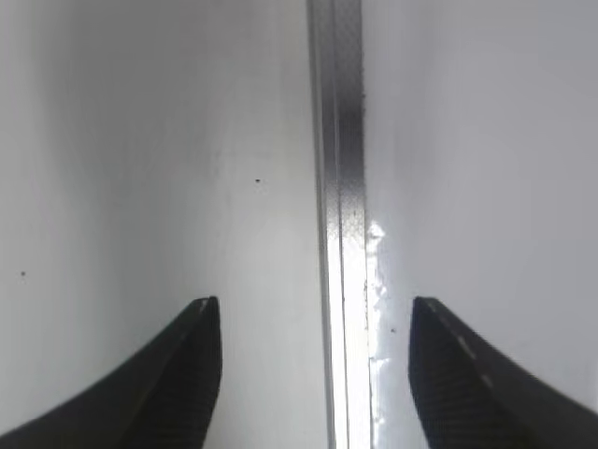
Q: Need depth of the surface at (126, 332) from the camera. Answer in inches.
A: 7.6 inches
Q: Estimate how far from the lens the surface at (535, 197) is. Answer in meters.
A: 0.185 meters
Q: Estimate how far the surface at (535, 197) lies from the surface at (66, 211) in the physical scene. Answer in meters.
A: 0.186 meters
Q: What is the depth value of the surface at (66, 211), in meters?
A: 0.182 meters
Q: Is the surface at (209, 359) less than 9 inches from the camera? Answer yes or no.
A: Yes
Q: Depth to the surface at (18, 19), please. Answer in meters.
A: 0.166 meters
